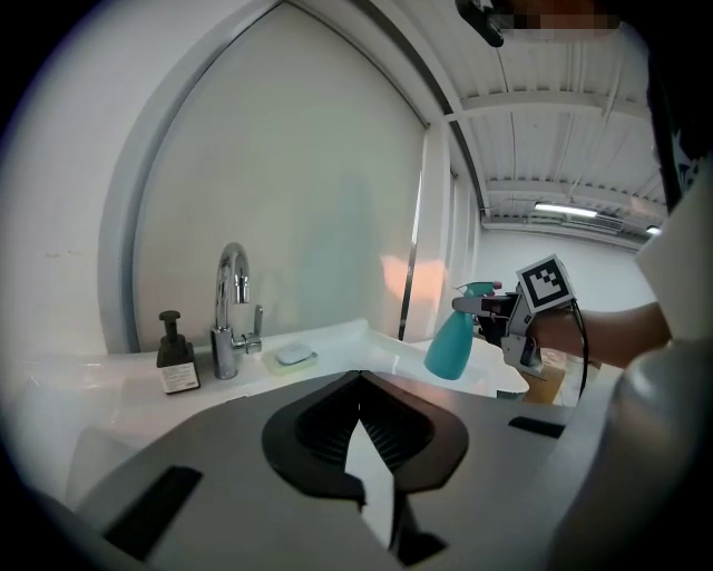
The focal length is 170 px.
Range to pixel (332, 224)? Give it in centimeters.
67.1 cm.

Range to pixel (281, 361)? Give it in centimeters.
34.3 cm.

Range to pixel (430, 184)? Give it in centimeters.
129.8 cm.

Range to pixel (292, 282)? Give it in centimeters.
57.2 cm.

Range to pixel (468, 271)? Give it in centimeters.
259.7 cm.

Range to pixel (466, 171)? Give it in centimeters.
192.0 cm.

